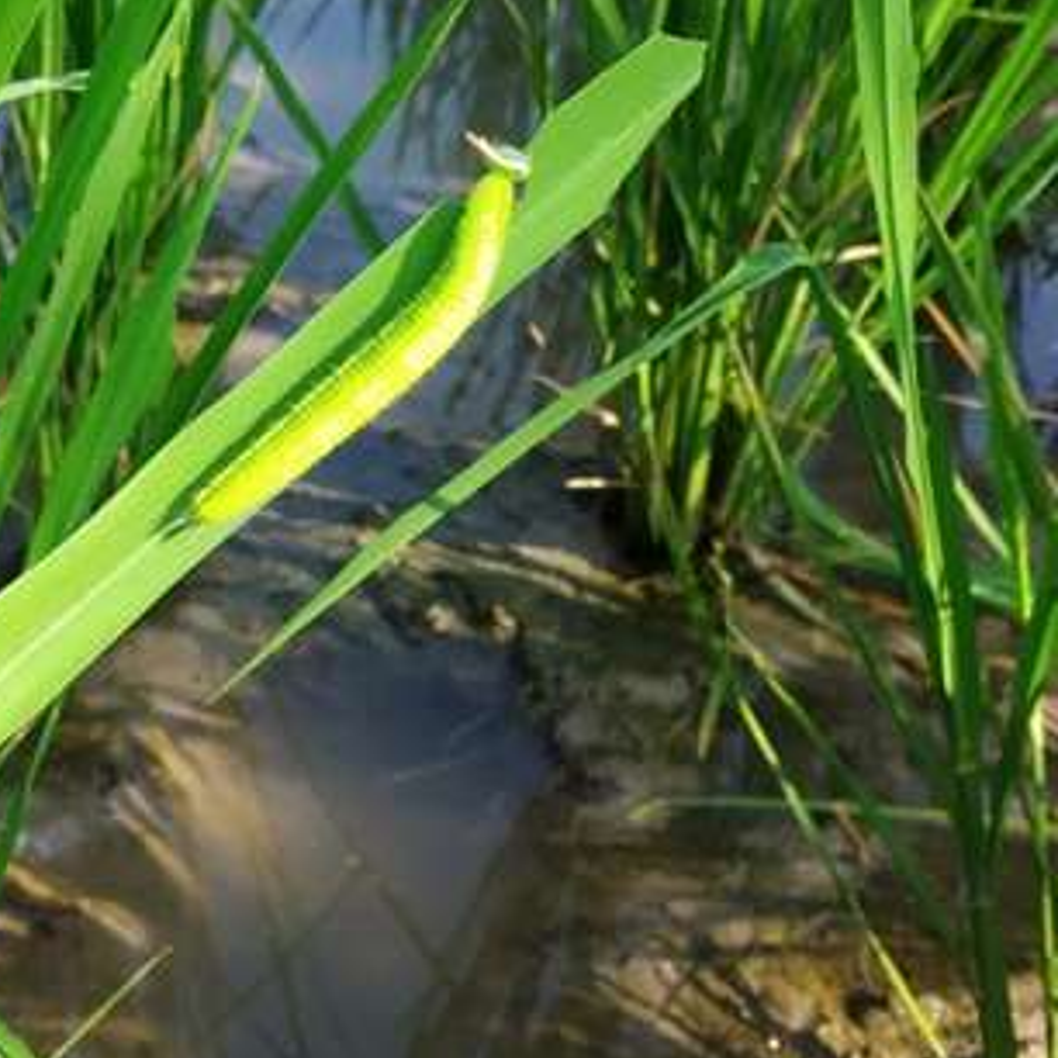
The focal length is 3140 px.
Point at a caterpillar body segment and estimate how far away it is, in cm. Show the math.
Position in the image: (375, 361)
Edge pixels: (216, 520), (520, 157)
Size in pixels = √((520 − 216)² + (520 − 157)²) = 473 px
True size ≈ 3.5 cm
Distance = focal length × true size / size in pixels = 3140 × 3.5 / 473 = 23.2 cm
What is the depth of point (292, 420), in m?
0.232
